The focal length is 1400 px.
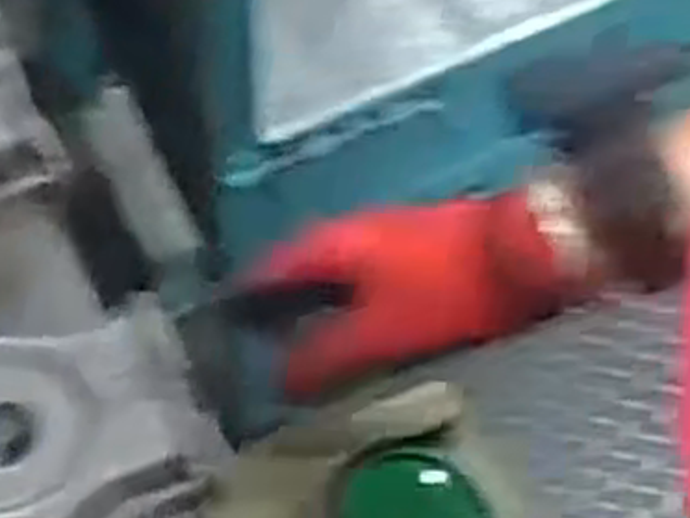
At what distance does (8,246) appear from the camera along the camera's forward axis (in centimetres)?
65.7

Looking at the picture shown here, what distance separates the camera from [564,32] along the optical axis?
99.4 cm

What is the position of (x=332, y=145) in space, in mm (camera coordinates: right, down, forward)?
(-9, -80, 989)

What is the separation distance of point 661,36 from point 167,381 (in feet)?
1.858

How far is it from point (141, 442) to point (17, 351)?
6.8 centimetres

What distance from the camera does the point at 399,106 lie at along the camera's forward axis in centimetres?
99.0

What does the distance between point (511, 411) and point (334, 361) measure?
0.074 m

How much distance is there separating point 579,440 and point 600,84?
1.708ft

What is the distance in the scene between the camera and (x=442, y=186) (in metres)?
1.130

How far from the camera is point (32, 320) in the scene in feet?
2.188

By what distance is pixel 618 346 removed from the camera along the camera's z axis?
0.569 metres

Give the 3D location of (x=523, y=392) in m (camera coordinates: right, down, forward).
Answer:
(0.071, 0.053, 0.561)

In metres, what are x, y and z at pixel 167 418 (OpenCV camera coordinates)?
(-0.073, 0.066, 0.576)

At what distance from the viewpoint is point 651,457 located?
555 millimetres

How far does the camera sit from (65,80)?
5.498 ft

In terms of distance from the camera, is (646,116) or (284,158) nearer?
(646,116)

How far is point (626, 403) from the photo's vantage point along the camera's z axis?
0.560 metres

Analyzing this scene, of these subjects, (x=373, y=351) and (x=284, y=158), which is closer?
(x=373, y=351)

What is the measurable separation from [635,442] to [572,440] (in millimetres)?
25

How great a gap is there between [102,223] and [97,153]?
0.308 ft
